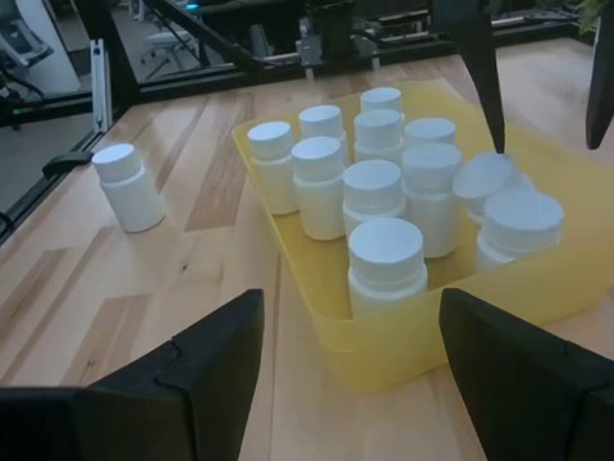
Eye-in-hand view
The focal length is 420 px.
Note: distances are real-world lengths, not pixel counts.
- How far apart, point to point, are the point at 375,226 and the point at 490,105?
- Approximately 9.1 centimeters.
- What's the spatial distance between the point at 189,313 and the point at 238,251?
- Approximately 6.7 centimeters.
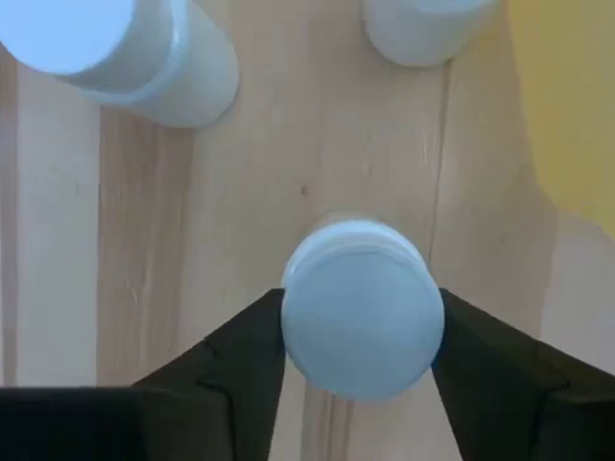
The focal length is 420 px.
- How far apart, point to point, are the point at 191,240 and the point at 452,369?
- Approximately 11.4 centimeters.
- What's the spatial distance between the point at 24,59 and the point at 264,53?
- Approximately 8.3 centimeters.
